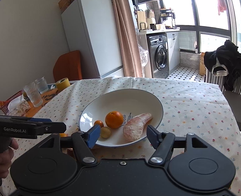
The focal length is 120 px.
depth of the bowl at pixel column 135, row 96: 34 cm
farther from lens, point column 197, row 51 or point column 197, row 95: point column 197, row 51
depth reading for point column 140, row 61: 132 cm
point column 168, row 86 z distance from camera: 40 cm
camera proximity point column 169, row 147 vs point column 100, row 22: point column 169, row 147
